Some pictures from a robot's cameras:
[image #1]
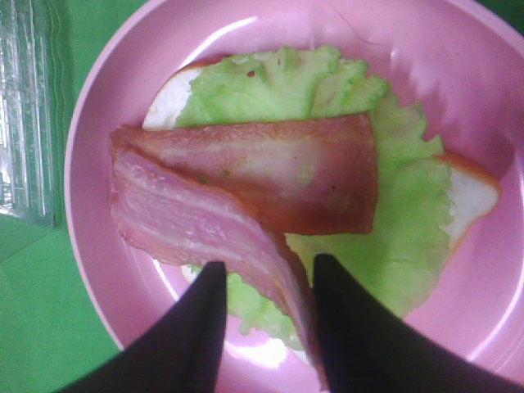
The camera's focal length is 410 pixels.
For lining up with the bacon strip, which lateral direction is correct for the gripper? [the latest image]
left
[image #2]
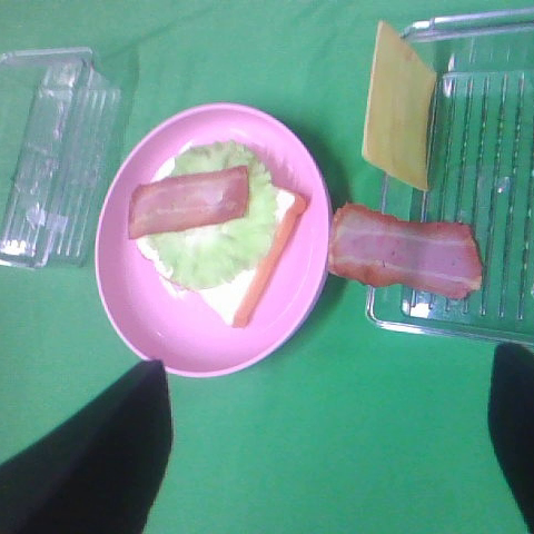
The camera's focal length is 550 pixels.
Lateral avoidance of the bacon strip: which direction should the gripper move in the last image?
left
